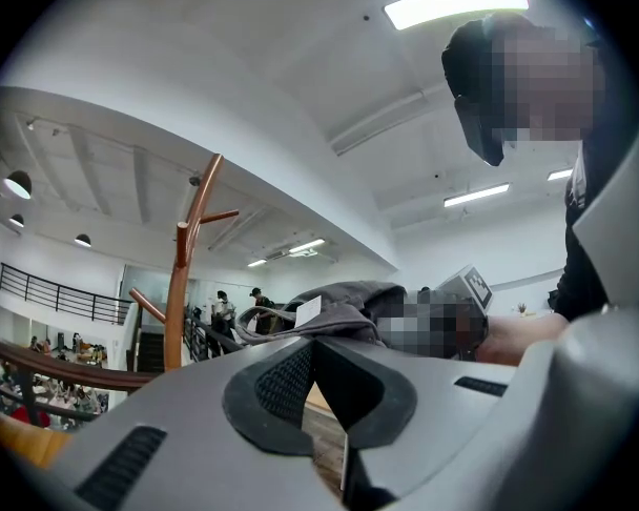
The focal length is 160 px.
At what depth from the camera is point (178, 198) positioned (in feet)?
8.12

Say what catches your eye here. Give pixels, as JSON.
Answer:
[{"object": "cap", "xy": [349, 303]}, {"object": "brown wooden coat rack", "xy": [181, 294]}]

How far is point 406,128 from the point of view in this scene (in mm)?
1447

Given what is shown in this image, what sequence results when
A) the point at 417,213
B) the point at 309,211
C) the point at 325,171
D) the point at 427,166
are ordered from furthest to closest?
the point at 417,213, the point at 427,166, the point at 325,171, the point at 309,211

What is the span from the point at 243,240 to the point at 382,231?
359.5 centimetres

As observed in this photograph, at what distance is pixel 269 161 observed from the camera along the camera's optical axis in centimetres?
89.7

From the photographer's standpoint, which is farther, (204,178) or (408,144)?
(408,144)

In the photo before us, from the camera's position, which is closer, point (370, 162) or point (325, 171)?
point (325, 171)

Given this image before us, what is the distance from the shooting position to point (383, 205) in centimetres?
259.4

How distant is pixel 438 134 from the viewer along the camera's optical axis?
1.40m

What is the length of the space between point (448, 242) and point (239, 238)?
4.93m

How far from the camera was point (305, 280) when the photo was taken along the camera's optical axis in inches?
179.62

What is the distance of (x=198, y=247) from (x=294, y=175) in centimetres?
498.0

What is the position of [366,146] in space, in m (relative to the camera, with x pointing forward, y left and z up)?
(1.730, -0.589, 1.364)

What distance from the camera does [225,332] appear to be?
1.44 meters

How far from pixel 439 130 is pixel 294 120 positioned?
1.71 m

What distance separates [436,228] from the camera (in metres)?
2.81

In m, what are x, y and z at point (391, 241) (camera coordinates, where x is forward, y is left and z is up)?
(2.942, -1.402, 0.279)
